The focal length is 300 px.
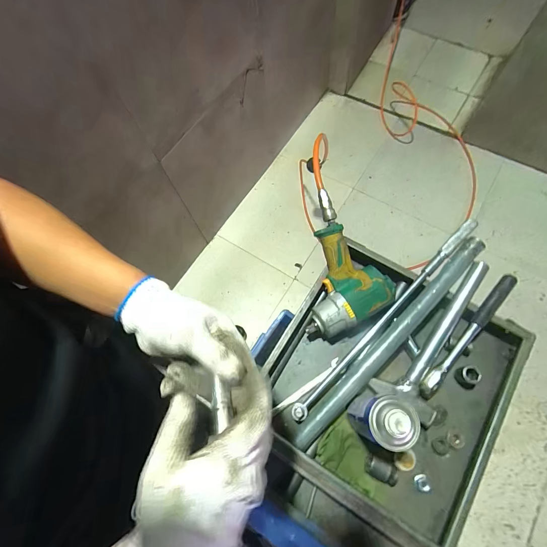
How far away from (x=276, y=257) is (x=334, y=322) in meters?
0.93

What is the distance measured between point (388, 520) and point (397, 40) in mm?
2166

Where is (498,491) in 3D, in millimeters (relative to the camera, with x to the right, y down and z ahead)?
(784, 759, 1039)

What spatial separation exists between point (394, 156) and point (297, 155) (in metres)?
0.51

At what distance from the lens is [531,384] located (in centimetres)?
114.6

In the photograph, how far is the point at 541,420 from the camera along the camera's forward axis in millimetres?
1102

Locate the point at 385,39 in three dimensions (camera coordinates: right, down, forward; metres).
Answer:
(0.622, -1.299, 1.656)

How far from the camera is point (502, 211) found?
1.42 meters

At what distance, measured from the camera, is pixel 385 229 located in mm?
1437

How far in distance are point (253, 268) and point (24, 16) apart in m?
1.04

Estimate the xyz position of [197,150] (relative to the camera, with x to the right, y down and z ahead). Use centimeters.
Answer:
(-28.5, -46.0, 111.5)

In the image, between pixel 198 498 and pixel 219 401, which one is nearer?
pixel 198 498

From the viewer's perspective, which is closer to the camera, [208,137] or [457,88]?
[208,137]

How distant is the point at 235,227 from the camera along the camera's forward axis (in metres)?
1.50

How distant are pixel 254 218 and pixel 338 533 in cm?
127.2

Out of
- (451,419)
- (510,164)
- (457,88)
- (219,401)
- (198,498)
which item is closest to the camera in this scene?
(198,498)

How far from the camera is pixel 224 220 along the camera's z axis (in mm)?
1505

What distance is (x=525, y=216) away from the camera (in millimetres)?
1405

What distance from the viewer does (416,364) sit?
51.0cm

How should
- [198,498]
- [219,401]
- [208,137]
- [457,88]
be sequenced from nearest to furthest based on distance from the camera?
[198,498] < [219,401] < [208,137] < [457,88]

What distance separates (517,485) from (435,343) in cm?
99.0

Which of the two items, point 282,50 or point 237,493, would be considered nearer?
point 237,493

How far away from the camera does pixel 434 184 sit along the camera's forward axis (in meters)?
1.44
